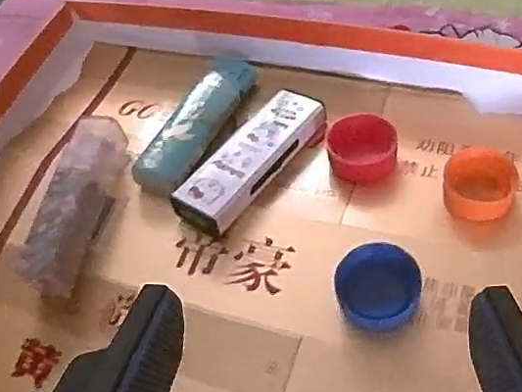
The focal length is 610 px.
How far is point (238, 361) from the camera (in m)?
0.206
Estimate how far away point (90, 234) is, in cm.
24.0
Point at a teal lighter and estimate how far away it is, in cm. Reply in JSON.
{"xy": [181, 143], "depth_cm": 25.8}
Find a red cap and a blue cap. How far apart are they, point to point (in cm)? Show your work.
Red cap: pixel (360, 143), depth ≈ 25.6 cm
Blue cap: pixel (377, 280), depth ≈ 20.8 cm
Gap in the image plane ≈ 4.8 cm
Depth gap = 25.6 - 20.8 = 4.8 cm
Distance = √(gap in the image plane² + depth gap²) = √(4.8² + 4.8²) = 6.8 cm
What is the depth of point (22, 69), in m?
0.291
